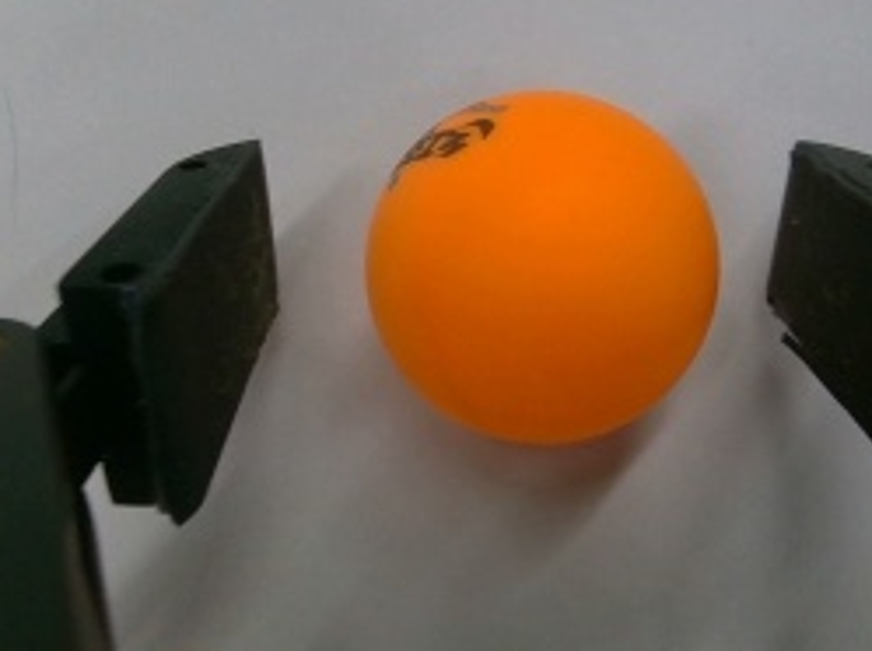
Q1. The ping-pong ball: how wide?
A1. ~0.037 m

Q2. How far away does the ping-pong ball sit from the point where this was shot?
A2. ~0.072 m

